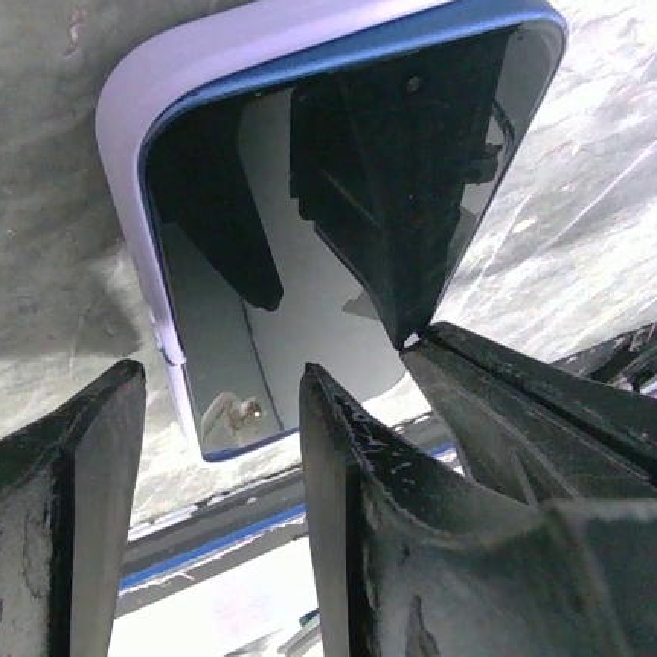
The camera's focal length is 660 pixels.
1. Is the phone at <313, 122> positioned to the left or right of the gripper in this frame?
right
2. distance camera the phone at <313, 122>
3.9 inches
